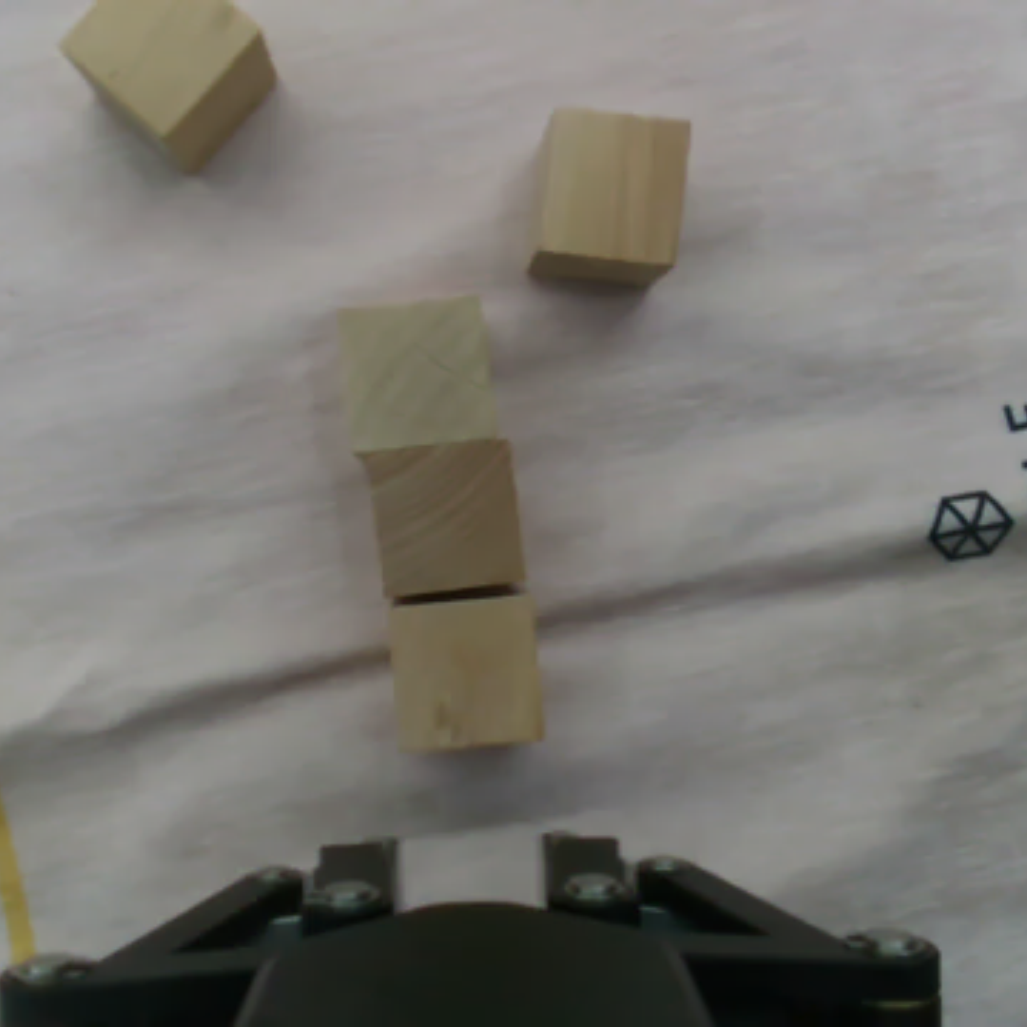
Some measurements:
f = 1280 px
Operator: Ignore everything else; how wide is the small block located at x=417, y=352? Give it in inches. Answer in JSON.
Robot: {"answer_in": 1.1}
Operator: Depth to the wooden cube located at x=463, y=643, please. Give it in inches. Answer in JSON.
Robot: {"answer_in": 10.4}
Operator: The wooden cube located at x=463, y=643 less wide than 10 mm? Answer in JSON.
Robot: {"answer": false}
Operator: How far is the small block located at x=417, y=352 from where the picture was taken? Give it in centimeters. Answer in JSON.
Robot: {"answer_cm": 26.3}
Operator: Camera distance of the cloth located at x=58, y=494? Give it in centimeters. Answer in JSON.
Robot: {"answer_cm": 28.8}
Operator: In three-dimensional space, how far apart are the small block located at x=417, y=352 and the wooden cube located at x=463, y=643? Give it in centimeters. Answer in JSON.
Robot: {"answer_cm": 6.0}
